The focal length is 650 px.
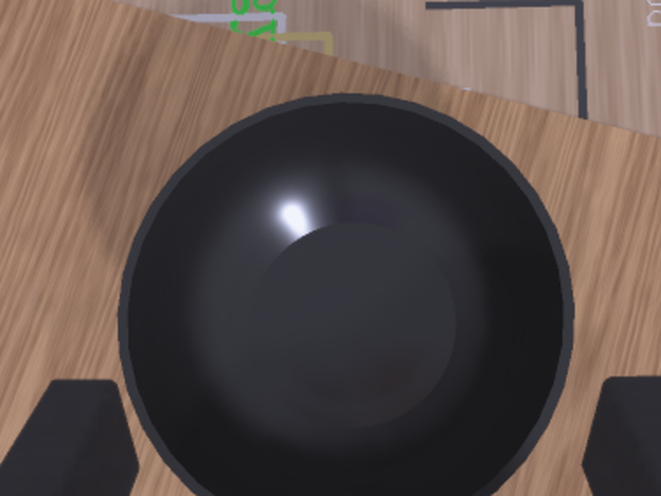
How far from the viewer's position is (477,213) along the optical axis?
0.202 m

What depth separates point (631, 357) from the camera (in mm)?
206

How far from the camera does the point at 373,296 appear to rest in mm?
217

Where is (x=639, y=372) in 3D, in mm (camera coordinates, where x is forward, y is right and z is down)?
(204, 102, 41)

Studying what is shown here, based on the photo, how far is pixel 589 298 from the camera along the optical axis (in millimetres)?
212

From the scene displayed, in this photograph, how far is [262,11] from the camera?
250mm

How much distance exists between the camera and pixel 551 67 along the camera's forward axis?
23.2cm

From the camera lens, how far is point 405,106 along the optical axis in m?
0.193

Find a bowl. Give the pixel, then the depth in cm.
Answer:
(345,320), 21.6 cm

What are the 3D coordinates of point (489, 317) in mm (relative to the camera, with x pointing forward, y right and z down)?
(202, 51, 22)

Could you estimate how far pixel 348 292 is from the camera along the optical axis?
0.218m
